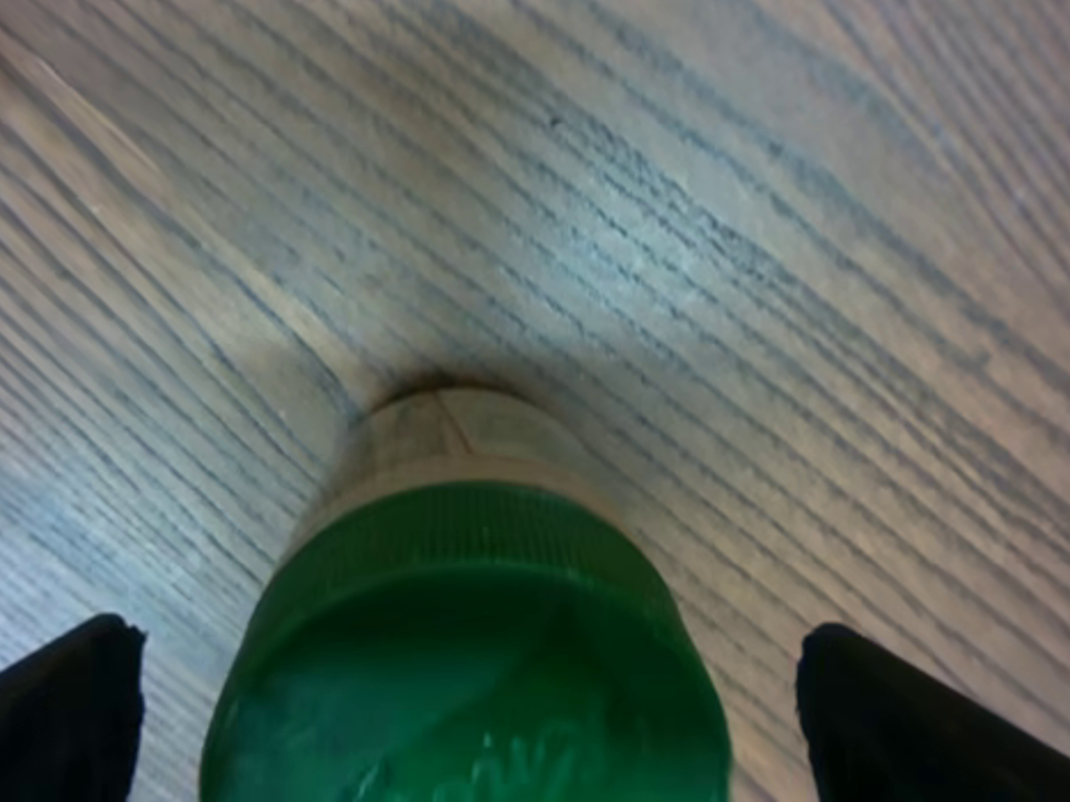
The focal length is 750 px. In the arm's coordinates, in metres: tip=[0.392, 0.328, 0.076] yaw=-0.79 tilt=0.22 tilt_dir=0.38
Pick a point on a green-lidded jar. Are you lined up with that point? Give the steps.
Green-lidded jar: at (466, 667)
Spot straight below the gripper: (487, 659)
Offset right in the image ~ -0.004 m
Offset up in the image ~ 0.006 m
Image right, in the arm's axes = (cos(yaw), sin(yaw)) = (cos(-0.79), sin(-0.79)) = (0.704, -0.710)
Image up, in the arm's axes = (-sin(yaw), cos(yaw)) = (0.710, 0.704)
Move = offset right * image right + offset up * image up = -0.004 * (0.704, -0.710) + 0.006 * (0.710, 0.704) = (0.001, 0.007) m
Goal = tip + move = (0.392, 0.328) + (0.001, 0.007) = (0.393, 0.335) m
Length of the move = sqrt(0.001**2 + 0.007**2) = 0.007 m
Lined up (within 0.02 m)? 0.007 < 0.02, so yes
